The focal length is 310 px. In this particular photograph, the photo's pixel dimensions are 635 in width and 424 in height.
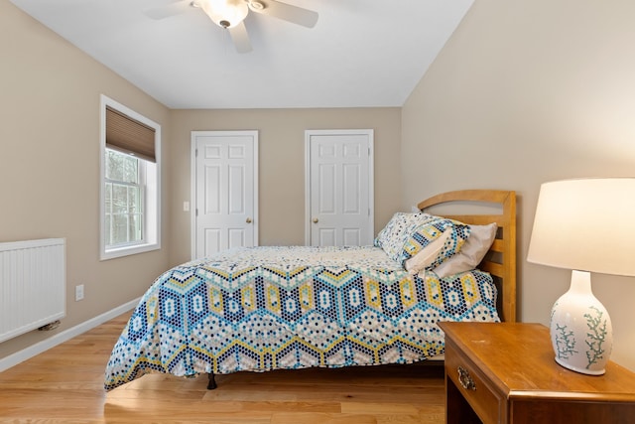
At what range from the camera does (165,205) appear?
392 cm

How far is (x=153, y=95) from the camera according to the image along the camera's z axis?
360 cm

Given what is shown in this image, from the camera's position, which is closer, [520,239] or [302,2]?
[520,239]

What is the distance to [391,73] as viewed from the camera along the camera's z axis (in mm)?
3049

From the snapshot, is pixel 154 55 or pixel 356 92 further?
pixel 356 92

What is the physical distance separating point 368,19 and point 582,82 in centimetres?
146

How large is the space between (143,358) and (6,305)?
1049 millimetres

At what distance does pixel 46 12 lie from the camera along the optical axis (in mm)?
2139

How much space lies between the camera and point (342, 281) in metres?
1.76

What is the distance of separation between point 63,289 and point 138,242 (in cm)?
120

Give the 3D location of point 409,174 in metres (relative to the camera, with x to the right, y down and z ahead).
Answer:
(1.06, -0.43, 3.62)

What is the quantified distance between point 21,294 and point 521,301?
299 centimetres

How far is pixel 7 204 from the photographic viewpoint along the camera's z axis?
6.61ft

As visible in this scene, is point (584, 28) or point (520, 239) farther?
point (520, 239)

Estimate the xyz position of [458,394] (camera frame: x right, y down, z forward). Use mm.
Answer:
(556, 718, 1234)

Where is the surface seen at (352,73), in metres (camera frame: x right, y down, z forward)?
(0.34, -1.34, 3.04)

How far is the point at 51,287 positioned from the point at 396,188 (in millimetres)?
3483

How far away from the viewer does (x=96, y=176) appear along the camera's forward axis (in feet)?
9.07

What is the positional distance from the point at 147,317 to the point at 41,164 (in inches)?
59.3

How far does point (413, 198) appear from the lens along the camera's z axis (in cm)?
347

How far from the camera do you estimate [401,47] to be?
257 cm

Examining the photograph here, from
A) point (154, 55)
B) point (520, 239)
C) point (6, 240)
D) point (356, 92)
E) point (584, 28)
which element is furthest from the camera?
point (356, 92)

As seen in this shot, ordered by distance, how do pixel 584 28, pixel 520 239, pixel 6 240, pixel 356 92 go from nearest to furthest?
1. pixel 584 28
2. pixel 520 239
3. pixel 6 240
4. pixel 356 92
